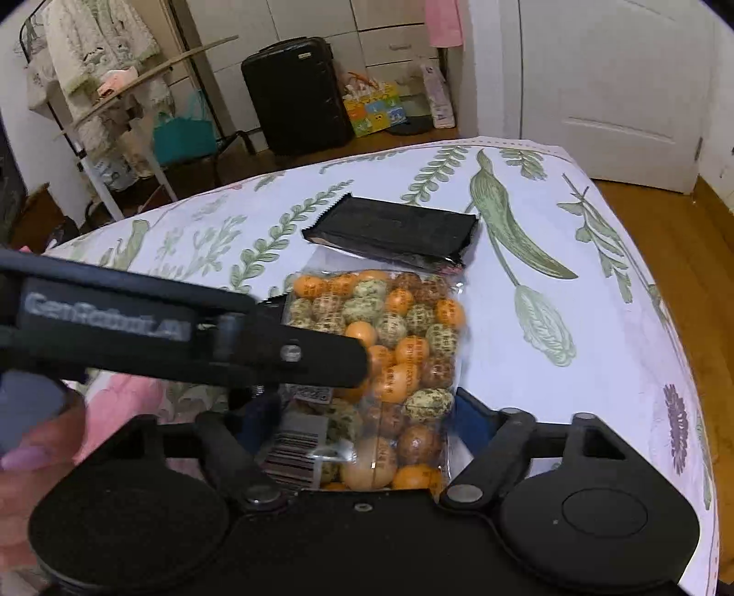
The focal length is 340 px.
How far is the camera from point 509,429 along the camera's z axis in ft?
0.280

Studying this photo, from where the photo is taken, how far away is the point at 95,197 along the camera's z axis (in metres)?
1.413

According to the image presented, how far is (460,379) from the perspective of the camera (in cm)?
16.4

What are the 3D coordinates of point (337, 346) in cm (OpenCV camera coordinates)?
(-0.8, 0.9, 10.9)

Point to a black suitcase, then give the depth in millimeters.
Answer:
(294, 92), 1169 millimeters

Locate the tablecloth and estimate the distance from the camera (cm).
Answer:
(572, 321), 17.0 cm

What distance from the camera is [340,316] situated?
0.543 feet

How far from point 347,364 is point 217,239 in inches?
9.86

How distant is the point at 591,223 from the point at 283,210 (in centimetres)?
27.6

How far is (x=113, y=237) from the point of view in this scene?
1.338 ft

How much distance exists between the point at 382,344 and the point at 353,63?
64.11 inches

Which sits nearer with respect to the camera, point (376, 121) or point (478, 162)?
point (478, 162)

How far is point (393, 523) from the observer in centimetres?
5.2

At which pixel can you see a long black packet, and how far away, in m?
(393, 229), 0.222 m

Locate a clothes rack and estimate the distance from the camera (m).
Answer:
[115, 92], 0.596 m

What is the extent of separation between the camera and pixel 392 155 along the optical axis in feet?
1.119

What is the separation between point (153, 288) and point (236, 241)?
0.249 metres

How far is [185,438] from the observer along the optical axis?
0.077 metres

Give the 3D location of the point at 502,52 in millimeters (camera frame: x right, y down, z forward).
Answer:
(411, -791, 716)

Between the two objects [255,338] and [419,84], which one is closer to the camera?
[255,338]
